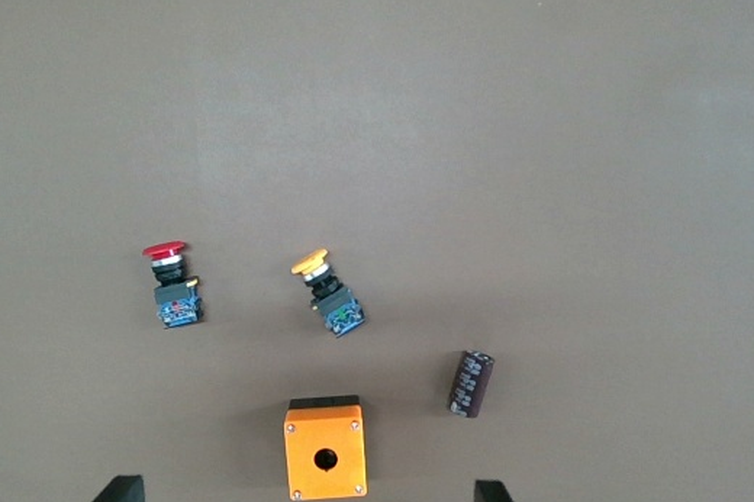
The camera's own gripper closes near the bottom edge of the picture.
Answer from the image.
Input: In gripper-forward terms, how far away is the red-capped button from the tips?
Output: Approximately 14 inches.
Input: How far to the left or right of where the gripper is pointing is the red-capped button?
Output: Left by 6 inches.
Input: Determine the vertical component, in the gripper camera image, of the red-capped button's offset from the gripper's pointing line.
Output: Up by 2 inches.
